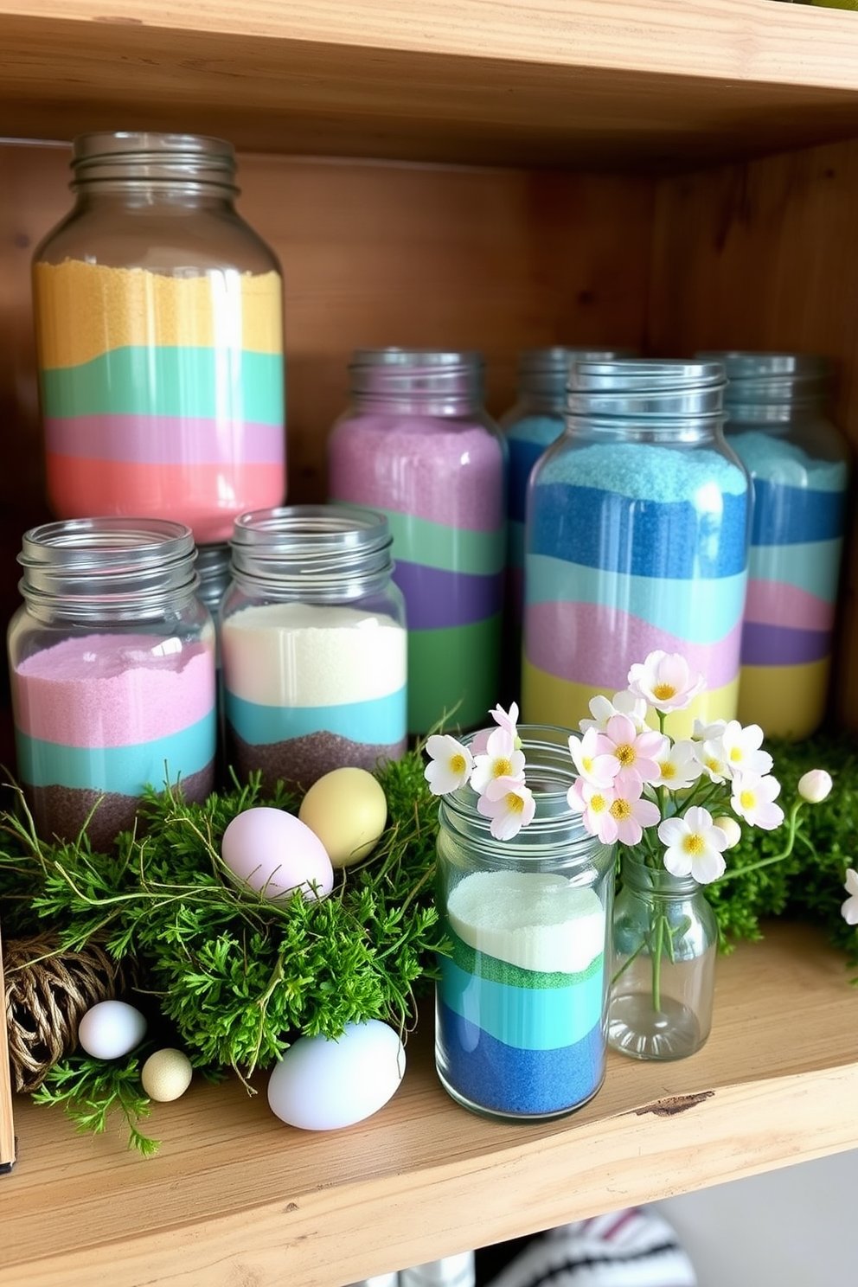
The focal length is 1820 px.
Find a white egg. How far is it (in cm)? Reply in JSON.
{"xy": [337, 1078], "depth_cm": 63.9}
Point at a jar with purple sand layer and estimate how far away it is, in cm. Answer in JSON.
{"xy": [160, 340], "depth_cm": 74.8}
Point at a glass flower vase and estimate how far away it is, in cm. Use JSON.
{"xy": [662, 964], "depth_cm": 70.5}
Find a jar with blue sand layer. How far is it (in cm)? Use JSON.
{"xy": [524, 950], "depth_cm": 63.6}
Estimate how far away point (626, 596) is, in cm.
76.2
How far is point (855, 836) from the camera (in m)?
0.78
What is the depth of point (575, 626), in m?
0.78
